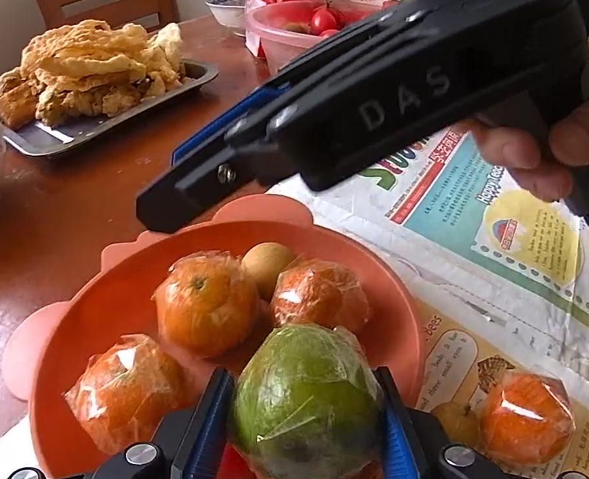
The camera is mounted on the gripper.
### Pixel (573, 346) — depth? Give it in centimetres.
17.1 centimetres

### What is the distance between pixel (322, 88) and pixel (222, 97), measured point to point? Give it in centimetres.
30.9 centimetres

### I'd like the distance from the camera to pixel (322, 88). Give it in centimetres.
8.3 centimetres

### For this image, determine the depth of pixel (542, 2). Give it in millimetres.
63 millimetres

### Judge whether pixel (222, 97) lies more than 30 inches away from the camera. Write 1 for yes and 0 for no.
0

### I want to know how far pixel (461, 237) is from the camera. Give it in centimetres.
22.7 centimetres

